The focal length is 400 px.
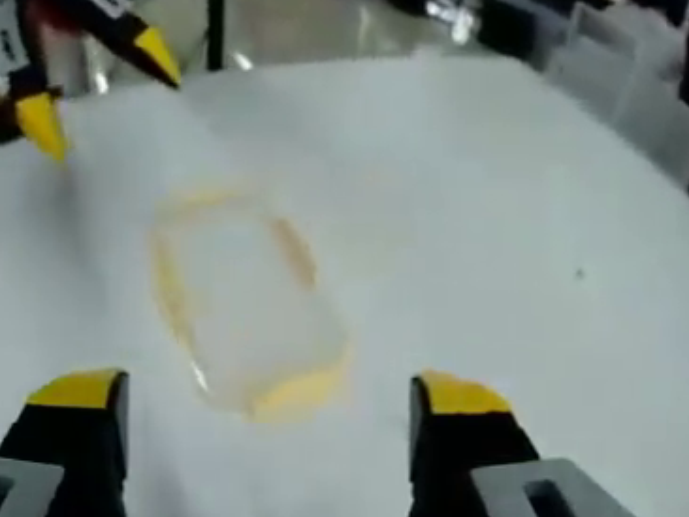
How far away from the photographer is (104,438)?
7.2 centimetres

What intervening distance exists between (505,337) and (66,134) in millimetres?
490

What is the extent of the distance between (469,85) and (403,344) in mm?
563

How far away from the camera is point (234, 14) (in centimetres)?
290.5

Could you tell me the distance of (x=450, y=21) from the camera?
3.928 m

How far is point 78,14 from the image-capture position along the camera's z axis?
18.7 cm

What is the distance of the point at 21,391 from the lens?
18.5cm

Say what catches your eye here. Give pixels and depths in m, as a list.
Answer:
- container (241, 305): 0.276 m

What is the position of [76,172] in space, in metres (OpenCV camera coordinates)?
(-0.261, -0.080, 0.321)

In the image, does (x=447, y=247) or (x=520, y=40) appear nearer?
(x=447, y=247)

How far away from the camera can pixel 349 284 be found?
310mm

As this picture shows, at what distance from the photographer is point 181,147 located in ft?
1.238

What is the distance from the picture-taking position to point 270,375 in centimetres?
24.7

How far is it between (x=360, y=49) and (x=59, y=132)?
3.051 metres

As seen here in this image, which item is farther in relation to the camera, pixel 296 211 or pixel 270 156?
pixel 270 156

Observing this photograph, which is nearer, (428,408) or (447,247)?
(428,408)

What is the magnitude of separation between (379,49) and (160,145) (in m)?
2.976

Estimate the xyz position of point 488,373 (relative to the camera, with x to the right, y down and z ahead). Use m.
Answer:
(0.112, 0.088, 0.283)
